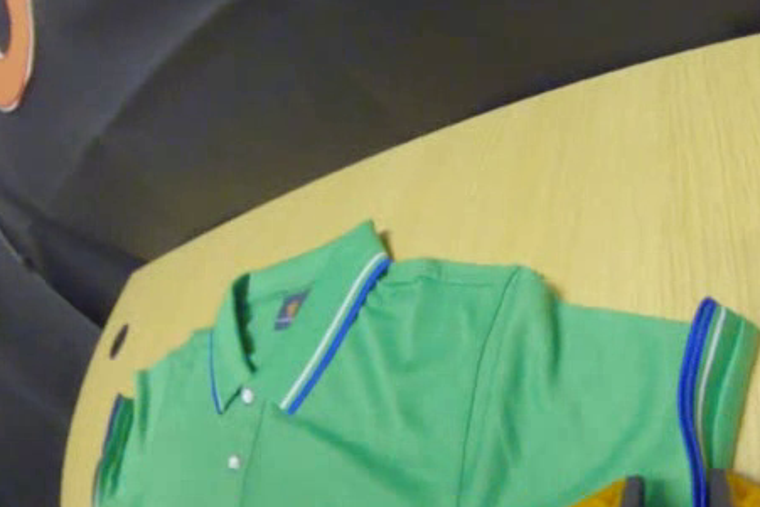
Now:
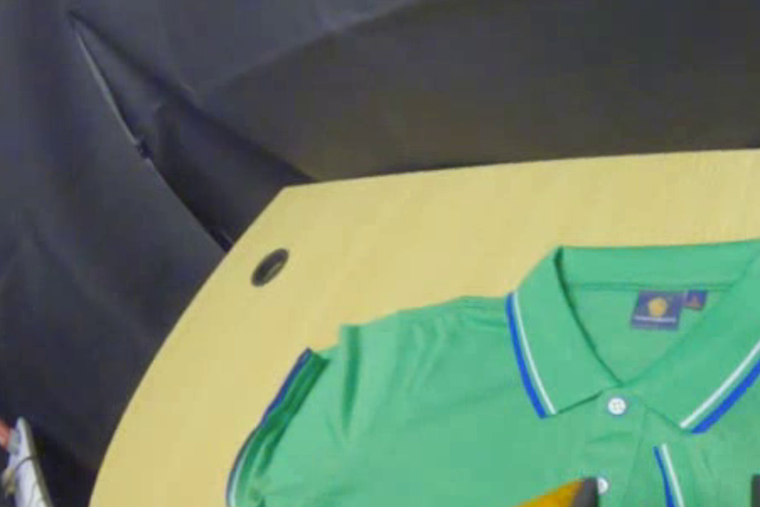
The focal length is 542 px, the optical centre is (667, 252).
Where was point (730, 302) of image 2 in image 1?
[322, 293]
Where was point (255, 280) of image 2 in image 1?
[112, 354]
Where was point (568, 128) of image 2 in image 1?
[264, 167]
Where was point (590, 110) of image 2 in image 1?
[268, 147]
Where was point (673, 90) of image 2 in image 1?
[307, 111]
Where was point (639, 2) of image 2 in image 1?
[249, 49]
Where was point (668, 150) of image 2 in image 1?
[336, 164]
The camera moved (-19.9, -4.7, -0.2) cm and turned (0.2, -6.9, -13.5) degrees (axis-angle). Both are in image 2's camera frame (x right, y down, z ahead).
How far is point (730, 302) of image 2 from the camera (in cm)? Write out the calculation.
Match in image 1: (322, 293)
Lens distortion: too large to triangulate
Estimated depth ≈ 28.7 cm
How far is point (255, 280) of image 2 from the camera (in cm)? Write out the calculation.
Match in image 1: (112, 354)
Lens distortion: too large to triangulate
Estimated depth ≈ 44.1 cm
